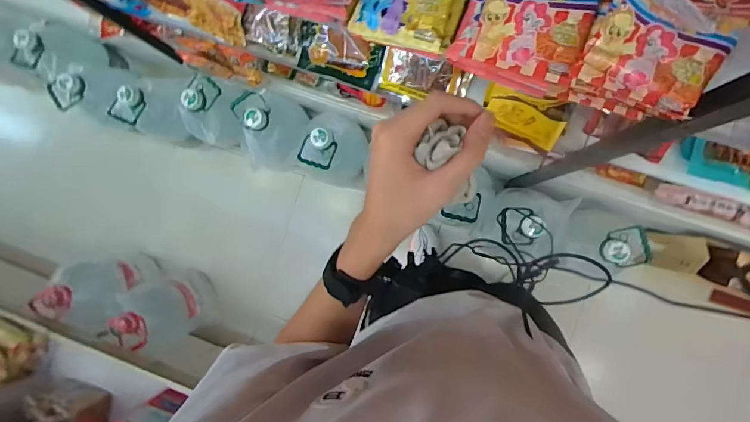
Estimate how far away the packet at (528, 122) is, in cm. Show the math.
Edge pixels: (483, 104), (566, 127)
Real size ≈ 17.1 cm
Apparent size = √((566 − 483)² + (127 − 104)²) = 86 px
Focal length ≈ 410 px
Distance from the camera = focal length × real size / apparent size = 410 × 17.1 / 86 = 81.5 cm
